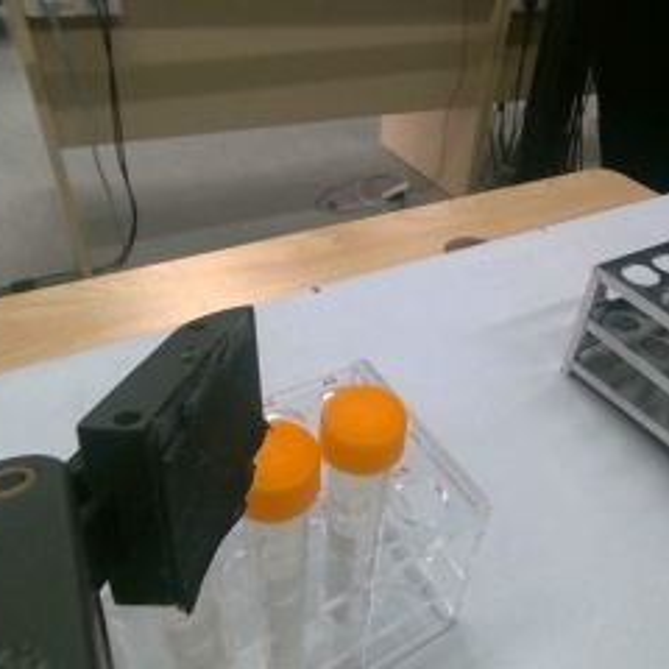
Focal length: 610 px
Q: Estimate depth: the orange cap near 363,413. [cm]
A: approx. 14.5 cm
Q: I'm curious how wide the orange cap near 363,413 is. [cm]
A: approx. 2.0 cm
